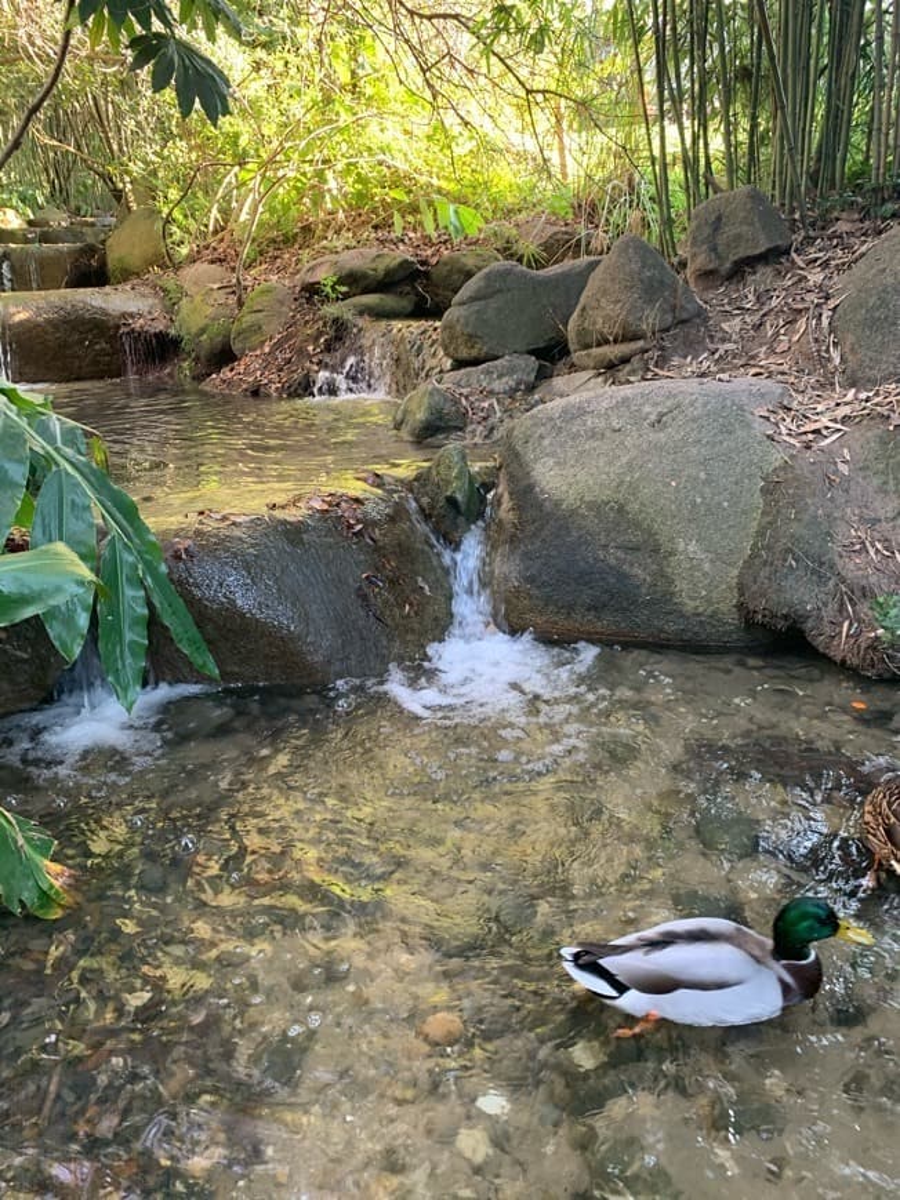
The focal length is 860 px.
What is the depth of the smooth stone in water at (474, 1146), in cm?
170.2
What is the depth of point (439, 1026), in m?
1.966
